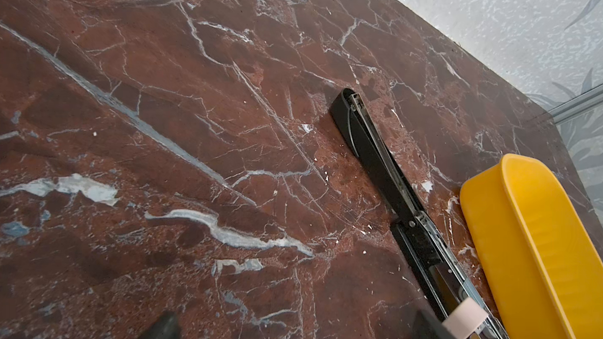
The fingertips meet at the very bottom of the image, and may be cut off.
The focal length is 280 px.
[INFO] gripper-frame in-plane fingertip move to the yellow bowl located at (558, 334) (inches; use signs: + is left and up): -9.7, -6.3
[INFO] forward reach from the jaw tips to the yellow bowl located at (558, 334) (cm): 10.4
